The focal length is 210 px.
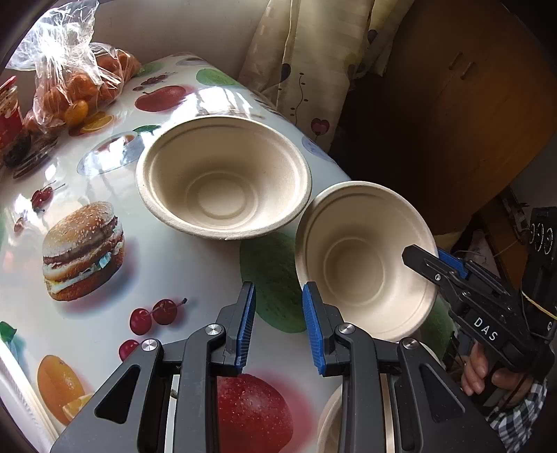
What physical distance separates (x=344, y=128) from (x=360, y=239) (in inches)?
32.85

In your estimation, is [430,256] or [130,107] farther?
[130,107]

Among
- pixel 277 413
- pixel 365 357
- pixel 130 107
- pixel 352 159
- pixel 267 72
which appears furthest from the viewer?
pixel 352 159

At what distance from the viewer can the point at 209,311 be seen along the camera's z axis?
0.140 m

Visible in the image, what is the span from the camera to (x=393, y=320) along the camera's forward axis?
0.143 metres

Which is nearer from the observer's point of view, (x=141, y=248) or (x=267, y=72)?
(x=141, y=248)

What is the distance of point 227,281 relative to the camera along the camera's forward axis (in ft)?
0.510

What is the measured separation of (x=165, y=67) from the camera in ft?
0.949

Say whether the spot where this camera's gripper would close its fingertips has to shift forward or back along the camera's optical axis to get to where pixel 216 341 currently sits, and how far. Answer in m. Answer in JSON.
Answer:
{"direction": "back", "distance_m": 0.057}

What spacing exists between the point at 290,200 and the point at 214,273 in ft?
0.257

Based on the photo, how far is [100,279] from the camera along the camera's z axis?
11.9 centimetres

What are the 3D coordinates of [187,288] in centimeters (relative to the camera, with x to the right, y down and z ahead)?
(-6.5, 4.0, 14.3)

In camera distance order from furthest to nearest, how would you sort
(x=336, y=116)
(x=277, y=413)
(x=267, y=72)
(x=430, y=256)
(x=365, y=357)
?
1. (x=267, y=72)
2. (x=336, y=116)
3. (x=430, y=256)
4. (x=277, y=413)
5. (x=365, y=357)

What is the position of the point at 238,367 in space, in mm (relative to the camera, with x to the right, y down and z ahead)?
(-14, 49, 67)

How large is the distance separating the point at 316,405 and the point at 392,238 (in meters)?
0.158

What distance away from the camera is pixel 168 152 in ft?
0.493

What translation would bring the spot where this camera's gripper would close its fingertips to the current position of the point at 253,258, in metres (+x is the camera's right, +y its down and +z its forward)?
(-0.019, -0.015, 0.041)

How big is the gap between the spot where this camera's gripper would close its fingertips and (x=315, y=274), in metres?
0.050

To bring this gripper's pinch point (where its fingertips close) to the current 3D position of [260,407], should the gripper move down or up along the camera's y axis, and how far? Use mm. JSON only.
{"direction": "down", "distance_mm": 88}

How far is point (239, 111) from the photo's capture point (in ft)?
0.836

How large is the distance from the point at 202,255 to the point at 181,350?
0.098 m

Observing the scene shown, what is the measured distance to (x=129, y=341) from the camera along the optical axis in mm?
109

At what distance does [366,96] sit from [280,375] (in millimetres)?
936

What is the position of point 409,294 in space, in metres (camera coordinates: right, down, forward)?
(0.112, 0.052, 0.152)

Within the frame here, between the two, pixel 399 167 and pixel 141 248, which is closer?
pixel 141 248

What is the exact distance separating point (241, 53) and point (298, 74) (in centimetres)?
28.5

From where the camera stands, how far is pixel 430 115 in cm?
54.0
